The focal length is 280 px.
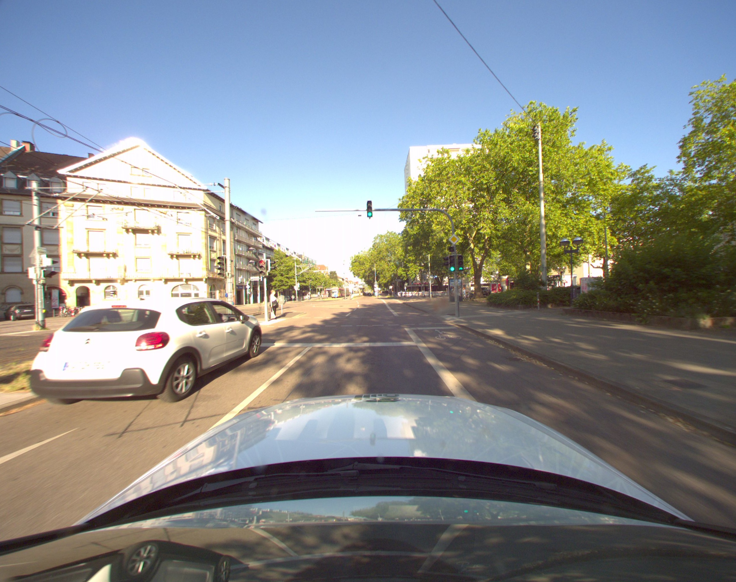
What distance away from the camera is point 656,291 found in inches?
336

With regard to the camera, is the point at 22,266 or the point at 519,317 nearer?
the point at 519,317

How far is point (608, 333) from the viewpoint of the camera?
24.7 feet

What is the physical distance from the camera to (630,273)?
8687 mm

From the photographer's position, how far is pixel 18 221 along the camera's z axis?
34.7 m

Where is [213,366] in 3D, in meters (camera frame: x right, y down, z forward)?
(-2.76, 1.30, 4.75)

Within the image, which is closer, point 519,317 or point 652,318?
point 652,318

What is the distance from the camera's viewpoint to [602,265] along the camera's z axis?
33.2ft

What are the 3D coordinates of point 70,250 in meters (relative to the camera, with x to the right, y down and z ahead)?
(-40.20, -5.13, 36.58)

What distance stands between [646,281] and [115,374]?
42.0ft

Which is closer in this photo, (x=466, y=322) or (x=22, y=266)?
(x=466, y=322)

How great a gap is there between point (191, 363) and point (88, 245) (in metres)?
49.6

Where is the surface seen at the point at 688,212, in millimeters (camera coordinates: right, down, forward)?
(34994, -8460, 30581)

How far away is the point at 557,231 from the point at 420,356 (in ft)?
114

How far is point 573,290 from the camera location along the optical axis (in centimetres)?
1538

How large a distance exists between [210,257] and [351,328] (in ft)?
139

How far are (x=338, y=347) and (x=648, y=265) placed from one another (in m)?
9.46

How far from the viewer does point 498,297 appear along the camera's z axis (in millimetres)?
18311

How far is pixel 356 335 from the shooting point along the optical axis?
9856mm

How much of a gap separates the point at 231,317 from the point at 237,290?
61466mm

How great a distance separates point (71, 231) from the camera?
36.7m

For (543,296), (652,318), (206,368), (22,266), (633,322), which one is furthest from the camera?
(22,266)

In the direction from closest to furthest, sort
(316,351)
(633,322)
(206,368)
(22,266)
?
(206,368)
(316,351)
(633,322)
(22,266)
